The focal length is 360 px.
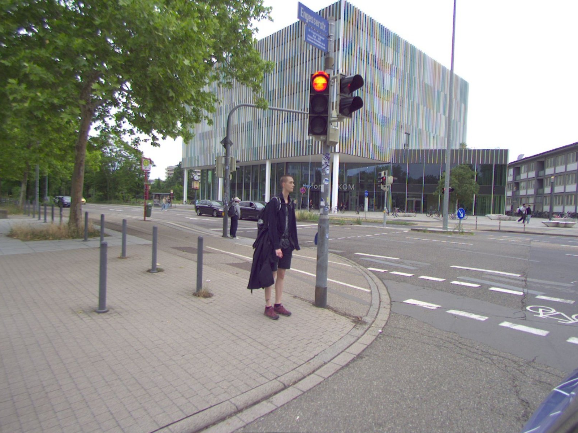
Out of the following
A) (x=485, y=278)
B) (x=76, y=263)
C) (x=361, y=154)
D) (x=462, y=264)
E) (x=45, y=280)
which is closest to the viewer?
(x=45, y=280)

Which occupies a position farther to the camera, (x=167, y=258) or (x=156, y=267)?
(x=167, y=258)

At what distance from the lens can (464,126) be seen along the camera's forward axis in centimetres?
7765

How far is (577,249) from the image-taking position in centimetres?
1310

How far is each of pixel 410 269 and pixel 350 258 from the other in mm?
1960

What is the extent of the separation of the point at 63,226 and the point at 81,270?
228 inches

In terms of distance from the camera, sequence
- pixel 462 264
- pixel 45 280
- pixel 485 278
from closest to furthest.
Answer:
pixel 45 280
pixel 485 278
pixel 462 264

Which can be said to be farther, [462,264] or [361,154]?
[361,154]

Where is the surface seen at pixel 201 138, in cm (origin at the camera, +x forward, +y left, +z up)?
(7410, 1840, 1564)

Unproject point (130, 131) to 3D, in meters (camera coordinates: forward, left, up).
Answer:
(16.89, 7.59, 3.92)

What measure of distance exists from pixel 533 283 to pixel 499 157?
184ft

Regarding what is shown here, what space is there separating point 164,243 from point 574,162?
67900 mm

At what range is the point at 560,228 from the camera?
26.7 metres

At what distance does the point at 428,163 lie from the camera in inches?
2268

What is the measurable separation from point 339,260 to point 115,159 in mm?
79673

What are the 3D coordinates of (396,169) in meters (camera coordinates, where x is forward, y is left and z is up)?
(58.65, -17.33, 7.31)

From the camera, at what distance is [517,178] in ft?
259

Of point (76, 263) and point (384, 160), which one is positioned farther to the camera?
point (384, 160)

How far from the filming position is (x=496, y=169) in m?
55.3

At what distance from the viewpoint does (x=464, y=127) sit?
255ft

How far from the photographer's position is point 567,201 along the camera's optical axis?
5870 centimetres

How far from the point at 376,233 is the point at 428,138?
54.4 meters

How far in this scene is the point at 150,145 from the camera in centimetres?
1685
